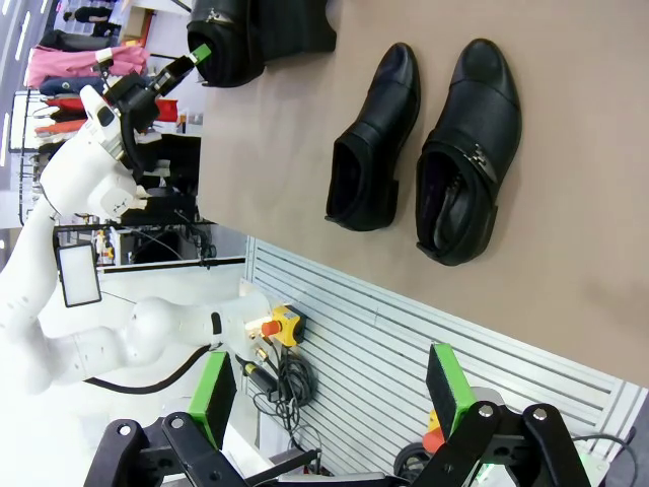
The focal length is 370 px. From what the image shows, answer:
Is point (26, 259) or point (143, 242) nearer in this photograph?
point (26, 259)

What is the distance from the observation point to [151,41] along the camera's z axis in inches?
205.05

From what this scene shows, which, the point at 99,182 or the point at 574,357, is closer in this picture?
the point at 574,357

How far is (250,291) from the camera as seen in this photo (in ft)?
3.533

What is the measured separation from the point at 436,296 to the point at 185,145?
2019mm

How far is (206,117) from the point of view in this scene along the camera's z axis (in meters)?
0.967

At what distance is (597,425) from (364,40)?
28.10 inches

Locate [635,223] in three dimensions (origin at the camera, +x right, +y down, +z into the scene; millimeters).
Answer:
(321, -27, 280)

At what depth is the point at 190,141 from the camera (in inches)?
83.72

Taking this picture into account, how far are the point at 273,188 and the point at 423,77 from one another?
0.388 metres

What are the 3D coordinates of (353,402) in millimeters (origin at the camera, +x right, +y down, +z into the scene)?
(71, 358, 814)

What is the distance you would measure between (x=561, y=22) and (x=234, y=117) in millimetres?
738

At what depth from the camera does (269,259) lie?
102.3cm

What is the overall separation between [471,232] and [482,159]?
0.078 metres

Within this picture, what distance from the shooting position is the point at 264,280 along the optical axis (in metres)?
1.052

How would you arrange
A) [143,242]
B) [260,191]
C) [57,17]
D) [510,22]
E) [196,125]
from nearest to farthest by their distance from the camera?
[510,22]
[260,191]
[196,125]
[143,242]
[57,17]

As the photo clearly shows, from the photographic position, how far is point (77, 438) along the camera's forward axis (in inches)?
34.58

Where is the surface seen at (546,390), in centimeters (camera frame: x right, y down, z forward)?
(35.0, 22.0, 47.5)

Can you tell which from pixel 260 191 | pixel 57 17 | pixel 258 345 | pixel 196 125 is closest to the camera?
pixel 260 191

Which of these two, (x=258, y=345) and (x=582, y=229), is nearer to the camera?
(x=582, y=229)

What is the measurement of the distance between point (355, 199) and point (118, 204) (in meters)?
0.379

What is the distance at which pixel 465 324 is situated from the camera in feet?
1.923

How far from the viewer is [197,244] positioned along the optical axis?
10.972 feet
